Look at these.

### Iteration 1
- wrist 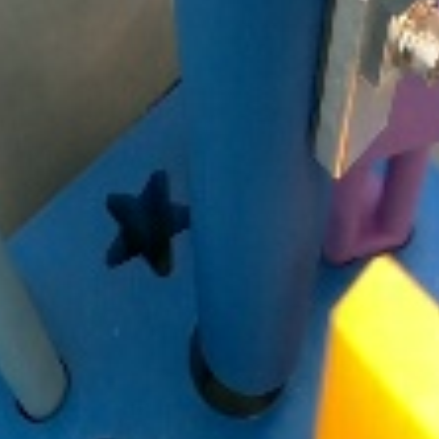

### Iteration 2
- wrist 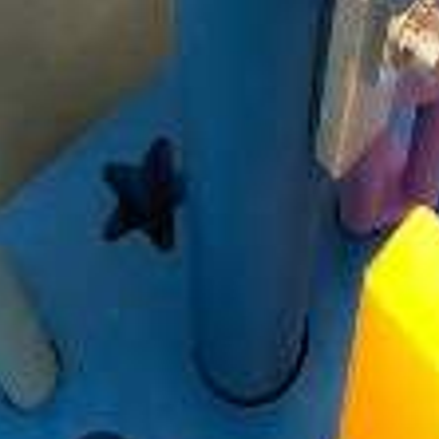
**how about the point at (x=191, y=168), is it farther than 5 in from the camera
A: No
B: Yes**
B

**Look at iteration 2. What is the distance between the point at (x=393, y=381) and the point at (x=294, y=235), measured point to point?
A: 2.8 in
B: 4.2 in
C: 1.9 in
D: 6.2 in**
C

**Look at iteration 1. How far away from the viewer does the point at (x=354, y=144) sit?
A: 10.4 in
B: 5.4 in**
B

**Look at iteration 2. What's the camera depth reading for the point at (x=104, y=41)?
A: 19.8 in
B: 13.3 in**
B

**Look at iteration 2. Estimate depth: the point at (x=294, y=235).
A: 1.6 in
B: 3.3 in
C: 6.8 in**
C

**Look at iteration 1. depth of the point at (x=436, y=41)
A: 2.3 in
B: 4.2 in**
B

